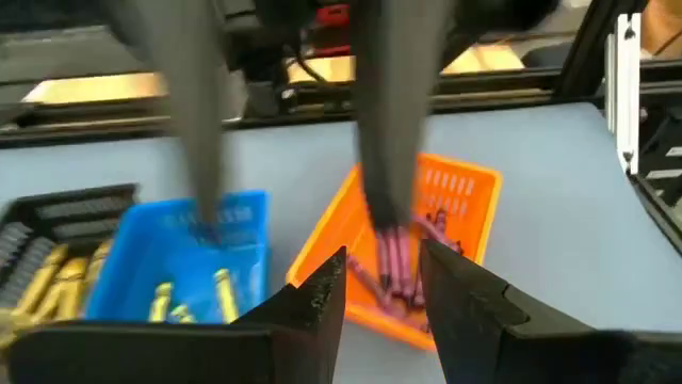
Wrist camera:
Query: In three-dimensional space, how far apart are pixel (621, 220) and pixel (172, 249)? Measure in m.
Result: Somewhere around 0.397 m.
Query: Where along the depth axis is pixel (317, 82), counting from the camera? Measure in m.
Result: I'd say 0.437 m.
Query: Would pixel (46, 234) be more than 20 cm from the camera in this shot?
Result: yep
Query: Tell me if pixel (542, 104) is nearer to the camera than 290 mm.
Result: nope
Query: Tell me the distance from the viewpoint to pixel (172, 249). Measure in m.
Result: I'd estimate 0.302 m.
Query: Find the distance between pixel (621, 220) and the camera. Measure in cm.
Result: 30.1 cm.
